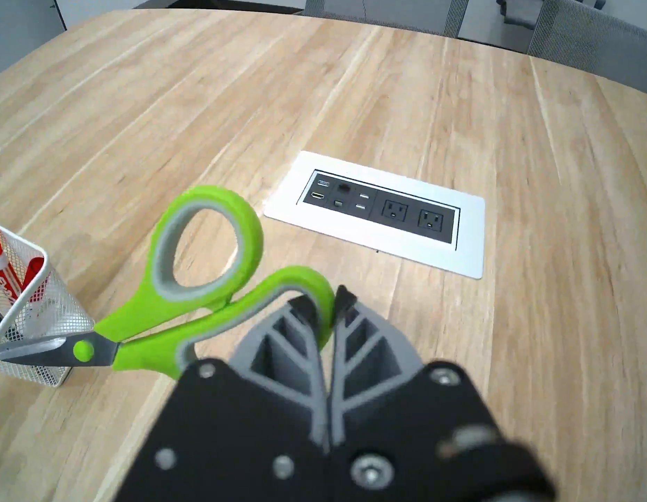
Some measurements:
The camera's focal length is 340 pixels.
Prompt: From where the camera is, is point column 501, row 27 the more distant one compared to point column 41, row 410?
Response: yes

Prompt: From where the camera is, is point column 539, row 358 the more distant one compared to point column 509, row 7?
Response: no

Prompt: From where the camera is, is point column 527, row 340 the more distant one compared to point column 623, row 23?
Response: no

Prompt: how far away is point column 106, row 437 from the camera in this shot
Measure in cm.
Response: around 25.5 centimetres

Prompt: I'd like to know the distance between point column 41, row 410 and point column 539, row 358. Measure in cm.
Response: around 45.2 centimetres

